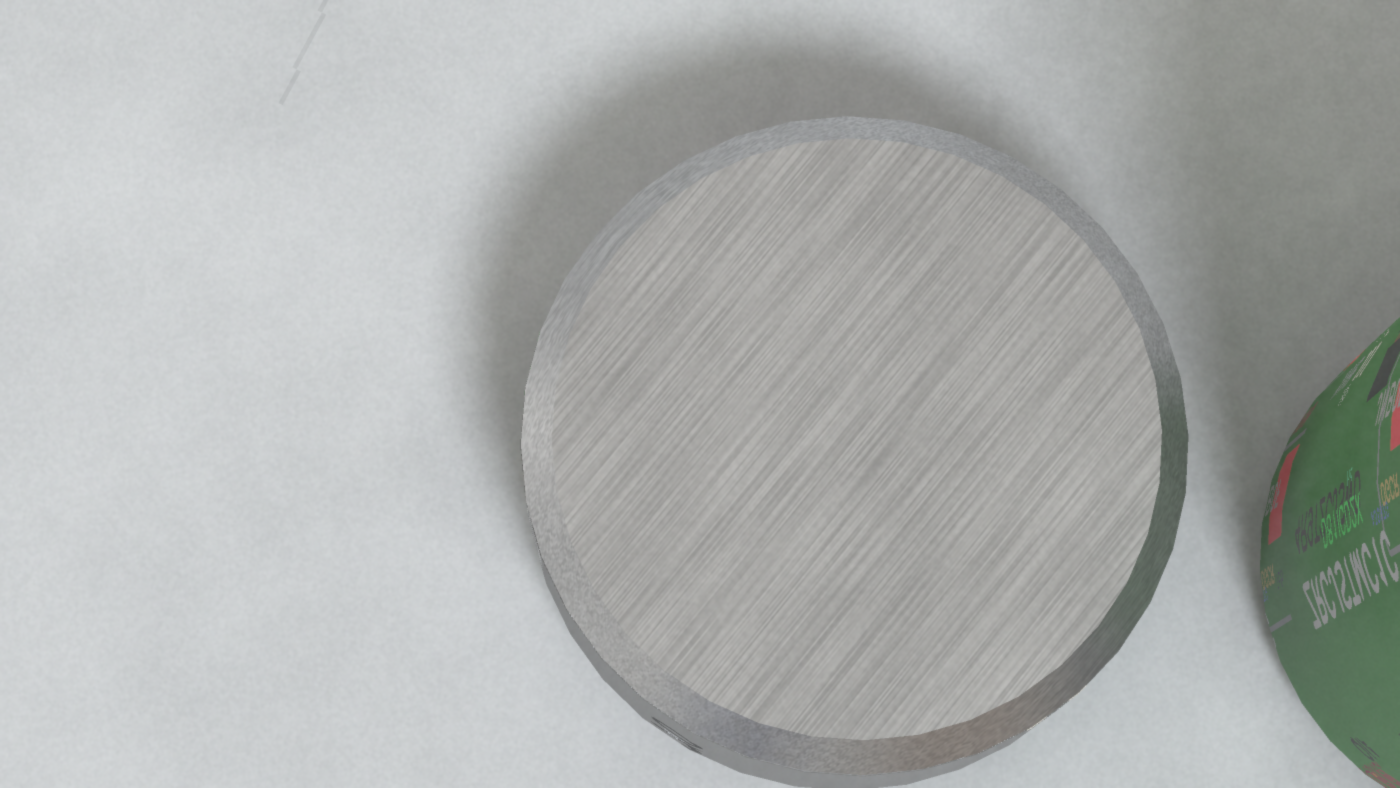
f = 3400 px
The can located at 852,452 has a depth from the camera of 43 cm.
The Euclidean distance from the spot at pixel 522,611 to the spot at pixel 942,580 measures 6 cm.
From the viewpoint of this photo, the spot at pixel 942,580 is 43 cm away.
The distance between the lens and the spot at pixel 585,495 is 43 cm.
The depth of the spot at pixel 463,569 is 46 cm.
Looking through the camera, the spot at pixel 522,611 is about 46 cm away.
